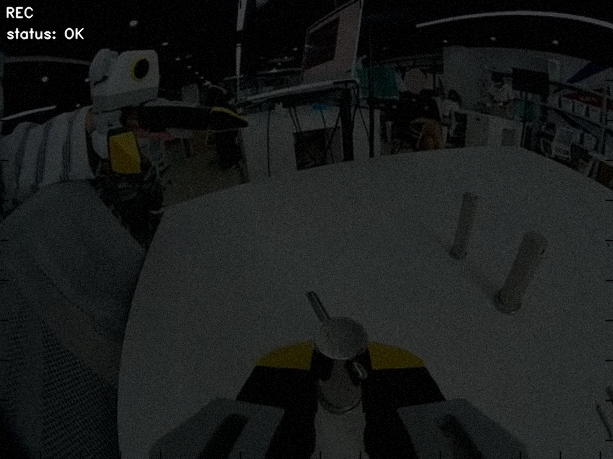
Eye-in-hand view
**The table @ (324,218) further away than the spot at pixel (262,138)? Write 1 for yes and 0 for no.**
0

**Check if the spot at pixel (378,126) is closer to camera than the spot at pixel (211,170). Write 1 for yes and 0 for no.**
1

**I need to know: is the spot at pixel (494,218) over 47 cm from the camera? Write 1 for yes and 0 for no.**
0

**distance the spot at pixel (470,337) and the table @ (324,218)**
20.9 cm

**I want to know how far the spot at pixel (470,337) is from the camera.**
12.9 cm

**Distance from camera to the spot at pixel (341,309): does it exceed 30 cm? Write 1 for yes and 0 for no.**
0

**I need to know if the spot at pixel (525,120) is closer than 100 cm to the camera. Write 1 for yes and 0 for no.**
0

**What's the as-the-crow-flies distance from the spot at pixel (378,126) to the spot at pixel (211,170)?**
268.4 cm

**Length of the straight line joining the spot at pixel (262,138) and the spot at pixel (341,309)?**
187.0 cm

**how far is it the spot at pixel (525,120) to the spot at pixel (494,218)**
379.3 cm

